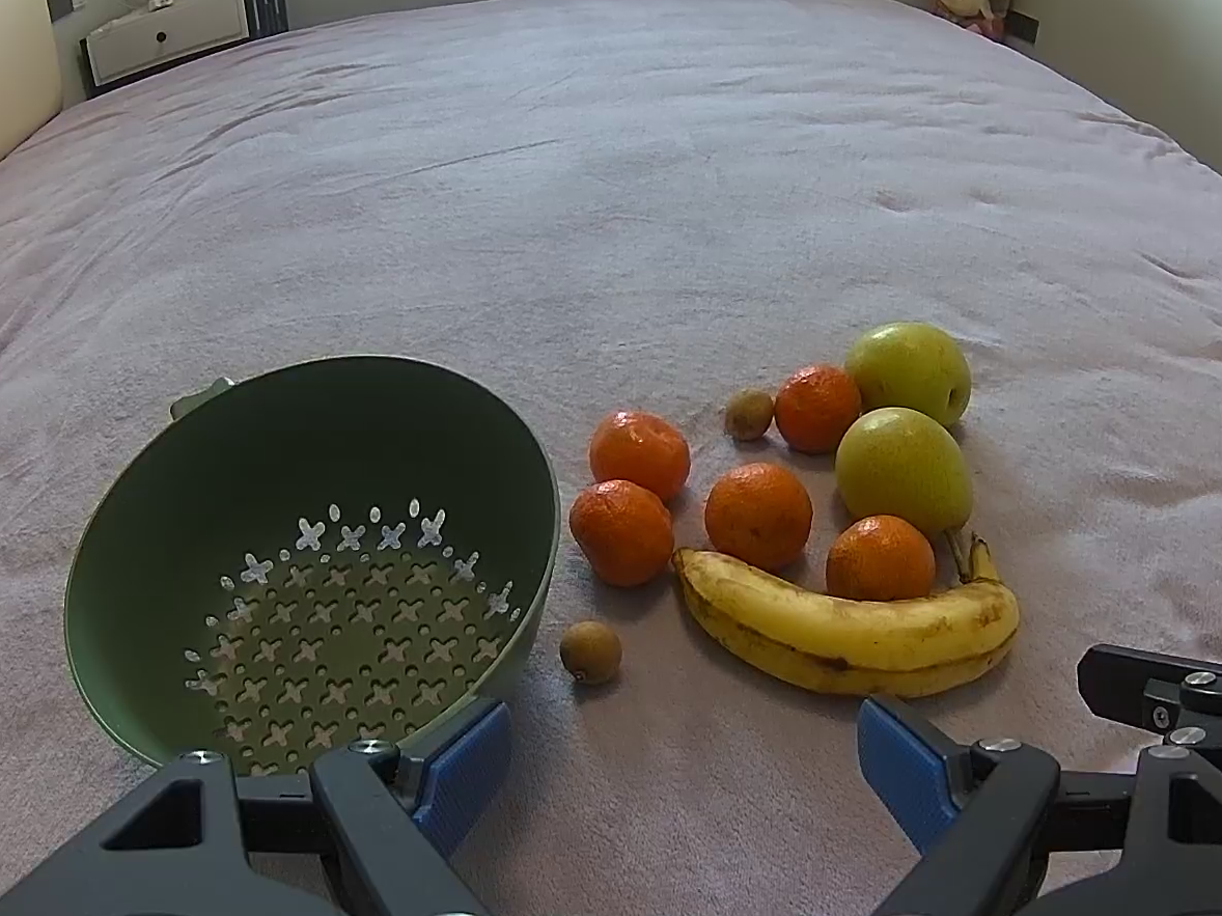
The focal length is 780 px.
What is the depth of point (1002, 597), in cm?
30.7
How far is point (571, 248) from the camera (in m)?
0.54
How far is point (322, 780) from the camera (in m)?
0.09
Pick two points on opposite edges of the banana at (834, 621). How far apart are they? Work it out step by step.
Actual size: about 13.4 cm
Edges: (700, 626), (1019, 615)
Apparent size = sqrt((1019 - 700)^2 + (626 - 615)^2) = 319 px
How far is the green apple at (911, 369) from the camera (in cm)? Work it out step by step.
Actual size: about 6.7 cm
Edges: (846, 357), (970, 380)
Apparent size = sqrt((970 - 846)^2 + (380 - 357)^2) = 126 px
Depth = focal length * actual size / apparent size = 780 * 6.7 / 126 = 41.5 cm
